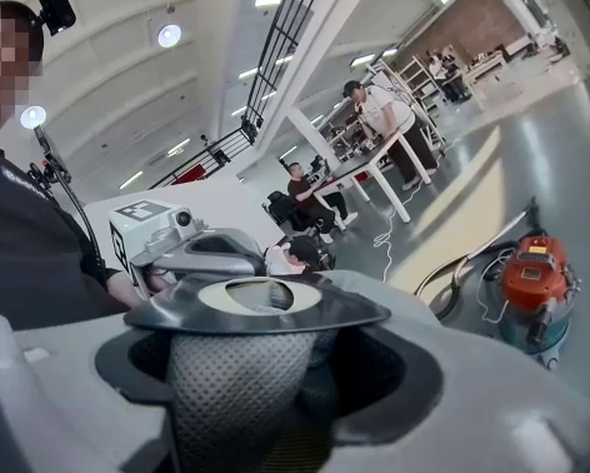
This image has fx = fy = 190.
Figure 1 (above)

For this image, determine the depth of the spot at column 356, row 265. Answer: Around 6.3 ft
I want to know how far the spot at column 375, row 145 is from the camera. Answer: Around 6.3 ft
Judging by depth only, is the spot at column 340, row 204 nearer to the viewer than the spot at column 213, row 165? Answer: Yes
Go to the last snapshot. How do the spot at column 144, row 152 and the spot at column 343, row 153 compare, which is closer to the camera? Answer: The spot at column 343, row 153
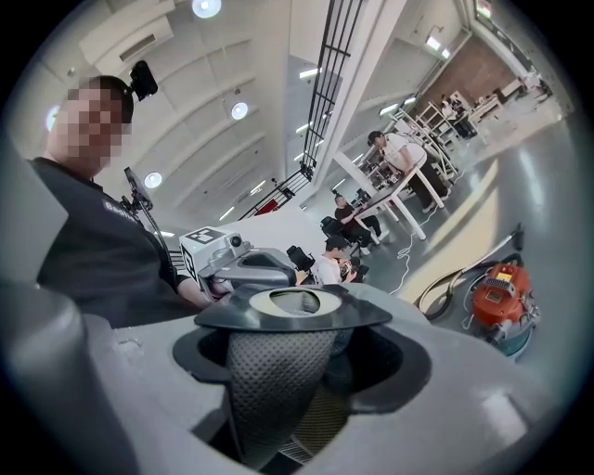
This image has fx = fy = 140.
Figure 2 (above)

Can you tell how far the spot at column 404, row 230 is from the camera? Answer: Around 7.0 ft
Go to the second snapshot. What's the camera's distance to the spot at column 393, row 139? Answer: Around 5.0 ft
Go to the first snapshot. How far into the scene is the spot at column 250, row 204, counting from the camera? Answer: Around 14.3 ft
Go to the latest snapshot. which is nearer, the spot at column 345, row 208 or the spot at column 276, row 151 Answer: The spot at column 345, row 208
